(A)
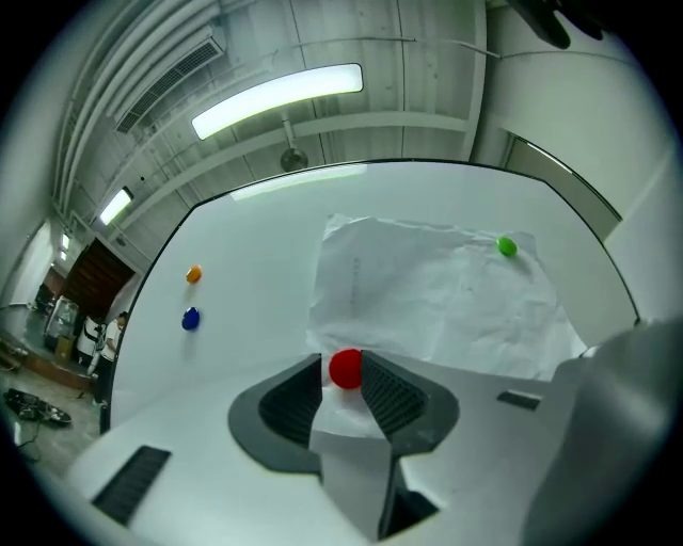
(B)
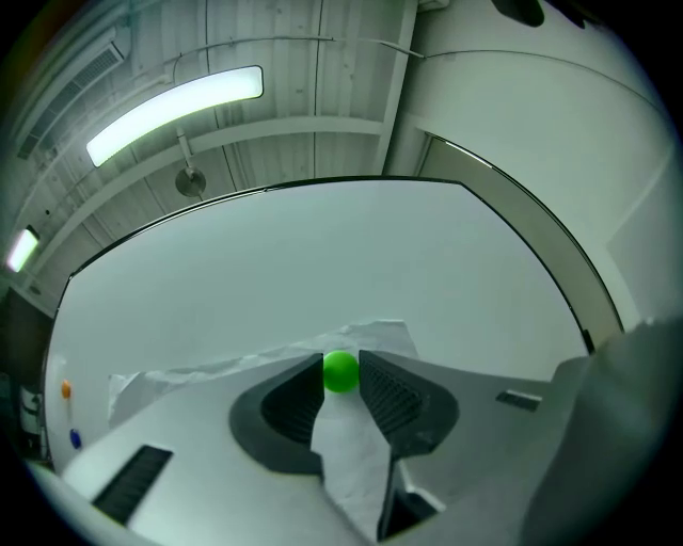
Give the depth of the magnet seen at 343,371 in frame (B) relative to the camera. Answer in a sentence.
Looking through the camera, the magnet seen at 343,371 in frame (B) is about 10.5 centimeters away.
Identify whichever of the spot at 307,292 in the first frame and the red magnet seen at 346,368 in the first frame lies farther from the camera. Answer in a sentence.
Between the spot at 307,292 in the first frame and the red magnet seen at 346,368 in the first frame, the greater distance from the camera belongs to the spot at 307,292 in the first frame.
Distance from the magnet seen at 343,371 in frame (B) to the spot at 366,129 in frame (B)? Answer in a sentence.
Going straight from the spot at 366,129 in frame (B) to the magnet seen at 343,371 in frame (B) covers 157.6 centimeters.
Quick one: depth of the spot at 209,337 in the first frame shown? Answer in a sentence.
The depth at the spot at 209,337 in the first frame shown is 13.6 centimeters.
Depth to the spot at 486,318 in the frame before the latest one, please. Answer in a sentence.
The spot at 486,318 in the frame before the latest one lies at roughly 11.4 centimeters from the camera.
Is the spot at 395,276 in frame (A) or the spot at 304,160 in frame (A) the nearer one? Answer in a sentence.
Between the spot at 304,160 in frame (A) and the spot at 395,276 in frame (A), the nearer to the camera turns out to be the spot at 395,276 in frame (A).
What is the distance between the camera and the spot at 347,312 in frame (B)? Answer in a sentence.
The z-distance from the camera to the spot at 347,312 in frame (B) is 14.4 centimeters.
